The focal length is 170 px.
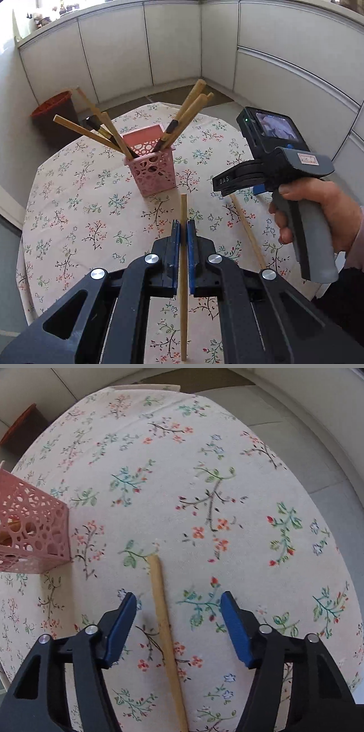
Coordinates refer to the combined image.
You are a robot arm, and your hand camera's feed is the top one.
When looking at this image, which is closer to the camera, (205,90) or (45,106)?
(45,106)

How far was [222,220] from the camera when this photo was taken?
277 mm

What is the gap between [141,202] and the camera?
30.8 centimetres

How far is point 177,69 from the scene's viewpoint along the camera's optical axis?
1.07m

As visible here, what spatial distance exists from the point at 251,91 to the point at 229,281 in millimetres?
1023

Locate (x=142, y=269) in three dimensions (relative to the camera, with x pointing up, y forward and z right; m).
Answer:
(-0.038, 0.067, -0.017)

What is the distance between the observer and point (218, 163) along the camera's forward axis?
14.00 inches

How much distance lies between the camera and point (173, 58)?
0.98 meters

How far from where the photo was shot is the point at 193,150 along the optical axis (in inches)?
15.11

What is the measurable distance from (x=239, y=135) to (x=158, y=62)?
944 mm

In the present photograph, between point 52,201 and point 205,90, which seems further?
point 205,90

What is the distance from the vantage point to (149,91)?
44.33 inches

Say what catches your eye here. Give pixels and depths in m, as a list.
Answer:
- pink perforated basket [154, 170]: 0.271 m
- wooden chopstick [183, 207]: 0.141 m
- round table [73, 195]: 0.325 m

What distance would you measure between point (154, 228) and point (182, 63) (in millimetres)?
1210

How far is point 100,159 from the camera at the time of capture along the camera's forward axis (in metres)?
0.38

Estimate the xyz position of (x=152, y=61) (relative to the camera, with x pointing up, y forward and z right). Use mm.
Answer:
(806, 939, -203)

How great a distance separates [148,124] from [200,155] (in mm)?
184

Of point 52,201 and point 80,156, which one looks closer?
point 52,201
